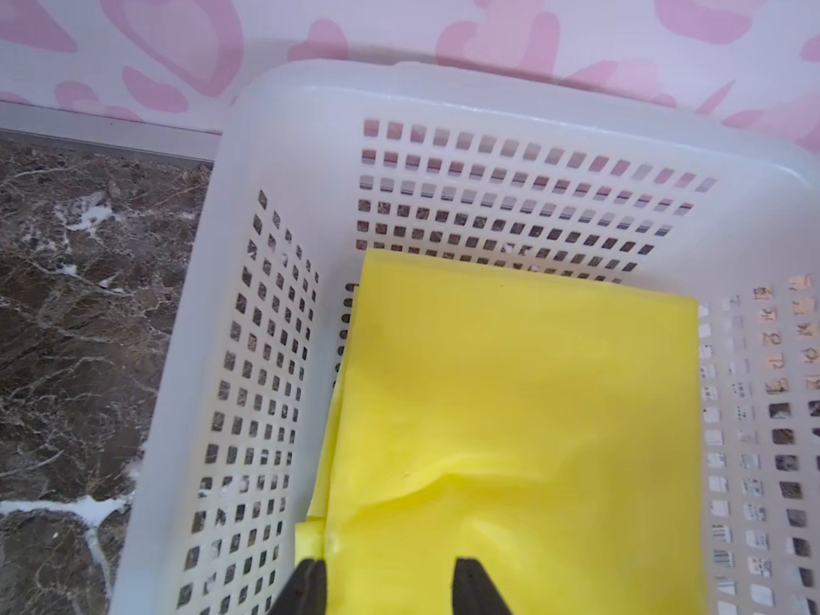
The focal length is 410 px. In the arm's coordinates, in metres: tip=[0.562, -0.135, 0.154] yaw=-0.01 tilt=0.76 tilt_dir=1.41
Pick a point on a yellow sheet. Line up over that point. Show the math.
Yellow sheet: pixel (518, 450)
Where the gripper would land: (365, 533)
Offset right in the picture ≈ 0.069 m
Offset up in the picture ≈ 0.032 m
Picture right, in the arm's axes = (cos(yaw), sin(yaw)) = (cos(-0.01), sin(-0.01)) = (1.000, -0.010)
Picture up, in the arm's axes = (-sin(yaw), cos(yaw)) = (0.010, 1.000)
Move = offset right · picture right + offset up · picture up = 0.069 · (1.000, -0.010) + 0.032 · (0.010, 1.000) = (0.069, 0.031) m
New position = tip + move = (0.562, -0.135) + (0.069, 0.031) = (0.631, -0.104) m
Length of the move = √(0.069² + 0.031²) = 0.076 m
Lined up before the move (within 0.02 m)? 0.076 ≥ 0.02, so no
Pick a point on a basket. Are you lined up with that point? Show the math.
Basket: pixel (420, 159)
Where the gripper would land: (365, 533)
Offset right in the picture ≈ 0.021 m
Offset up in the picture ≈ 0.148 m
Picture right, in the arm's axes = (cos(yaw), sin(yaw)) = (cos(-0.01), sin(-0.01)) = (1.000, -0.010)
Picture up, in the arm's axes = (-sin(yaw), cos(yaw)) = (0.010, 1.000)
Move = offset right · picture right + offset up · picture up = 0.021 · (1.000, -0.010) + 0.148 · (0.010, 1.000) = (0.022, 0.148) m
New position = tip + move = (0.562, -0.135) + (0.022, 0.148) = (0.584, 0.013) m
Length of the move = √(0.022² + 0.148²) = 0.150 m
Lined up (within 0.02 m)? 0.150 ≥ 0.02, so no
